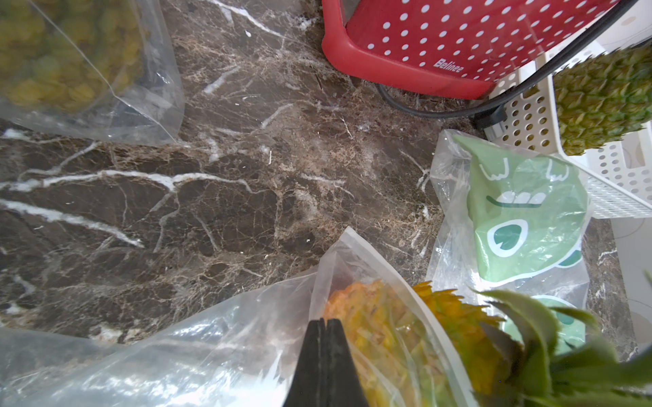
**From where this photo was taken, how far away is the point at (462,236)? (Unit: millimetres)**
273 millimetres

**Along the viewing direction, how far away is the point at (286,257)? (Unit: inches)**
8.0 inches

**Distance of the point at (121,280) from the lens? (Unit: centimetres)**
15.6 centimetres

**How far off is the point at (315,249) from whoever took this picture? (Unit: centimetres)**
21.4 centimetres

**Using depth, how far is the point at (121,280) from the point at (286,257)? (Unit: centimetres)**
11.5 centimetres

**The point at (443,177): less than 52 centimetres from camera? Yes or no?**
yes

